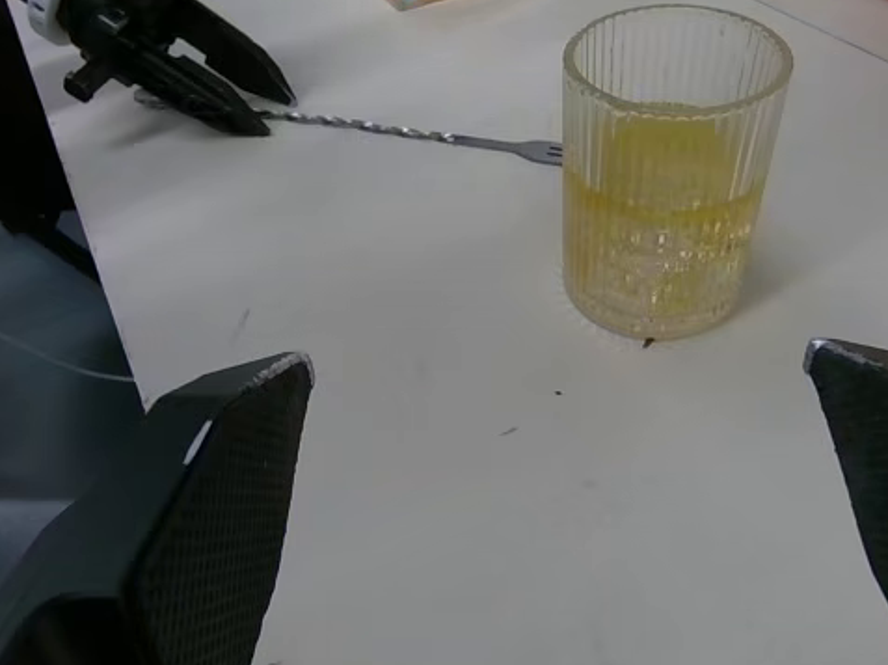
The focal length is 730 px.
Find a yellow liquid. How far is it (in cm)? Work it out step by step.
Location: (663, 218)
Opposite edges: (565, 228), (751, 228)
Apparent span = 751 - 565 = 186 px
Physical span ≈ 6.3 cm
Depth = focal length × physical span / apparent span = 730 × 6.3 / 186 = 24.7 cm
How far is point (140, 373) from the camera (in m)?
0.27
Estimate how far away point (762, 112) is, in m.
0.21
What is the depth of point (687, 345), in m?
0.25
